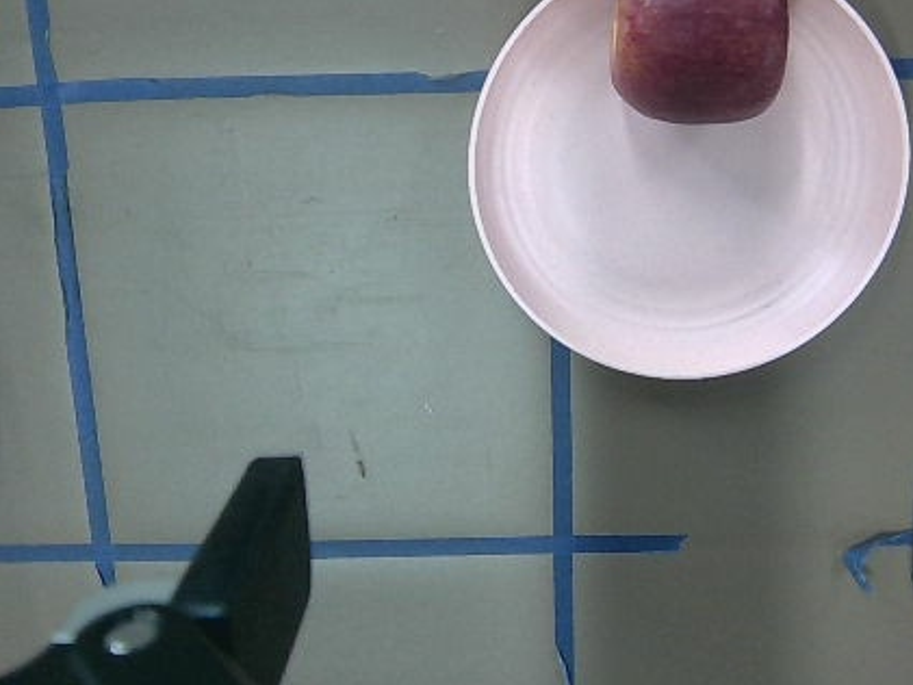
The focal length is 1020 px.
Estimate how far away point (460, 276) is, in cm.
49.2
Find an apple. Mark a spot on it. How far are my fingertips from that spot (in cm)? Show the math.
Where the fingertips would meet: pixel (609, 481), depth ~ 15.9 cm
Apple: pixel (699, 53), depth ~ 38.9 cm
Ahead = object depth - fingertip depth = 38.9 - 15.9 = 23.0 cm
Right of the fingertips ~ 5.1 cm
Down from the fingertips ~ -10.8 cm
Straight-line distance = sqrt(ahead**2 + right**2 + down**2) = sqrt(23.0**2 + 5.1**2 + (-10.8)**2) = 25.9 cm
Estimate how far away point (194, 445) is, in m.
0.512
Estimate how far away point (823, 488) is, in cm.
51.3
